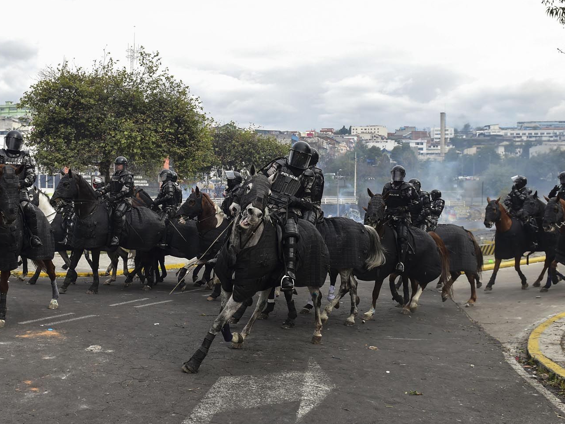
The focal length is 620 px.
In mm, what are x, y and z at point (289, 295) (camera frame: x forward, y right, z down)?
(9438, 104, 1266)

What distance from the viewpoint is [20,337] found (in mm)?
8142

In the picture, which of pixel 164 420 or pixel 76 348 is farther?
pixel 76 348

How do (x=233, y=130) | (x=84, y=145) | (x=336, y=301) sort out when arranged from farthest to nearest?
(x=233, y=130) → (x=84, y=145) → (x=336, y=301)

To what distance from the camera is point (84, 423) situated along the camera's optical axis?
508 cm

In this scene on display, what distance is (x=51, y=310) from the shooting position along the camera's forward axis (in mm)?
10362

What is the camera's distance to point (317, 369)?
7322 millimetres

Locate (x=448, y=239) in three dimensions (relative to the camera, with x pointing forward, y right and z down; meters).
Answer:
(13.24, 3.49, 0.59)

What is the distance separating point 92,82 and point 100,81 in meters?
0.37

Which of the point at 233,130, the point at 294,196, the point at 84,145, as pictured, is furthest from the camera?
the point at 233,130

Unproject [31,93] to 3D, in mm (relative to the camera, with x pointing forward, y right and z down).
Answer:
(25491, -10419, -4918)

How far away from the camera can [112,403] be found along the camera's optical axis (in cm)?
562

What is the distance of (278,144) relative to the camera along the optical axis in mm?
50896

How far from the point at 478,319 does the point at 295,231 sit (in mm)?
5709

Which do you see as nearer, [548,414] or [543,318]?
[548,414]

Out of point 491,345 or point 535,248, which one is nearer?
point 491,345

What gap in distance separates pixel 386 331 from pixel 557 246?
19.9 ft

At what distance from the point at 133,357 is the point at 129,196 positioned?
22.0 feet

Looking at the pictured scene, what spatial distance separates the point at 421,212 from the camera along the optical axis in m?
13.1

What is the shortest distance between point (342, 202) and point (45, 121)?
53971 mm

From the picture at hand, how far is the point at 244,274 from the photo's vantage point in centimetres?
735

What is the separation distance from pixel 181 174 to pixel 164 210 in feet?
48.8

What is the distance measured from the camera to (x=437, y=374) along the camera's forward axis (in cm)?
740
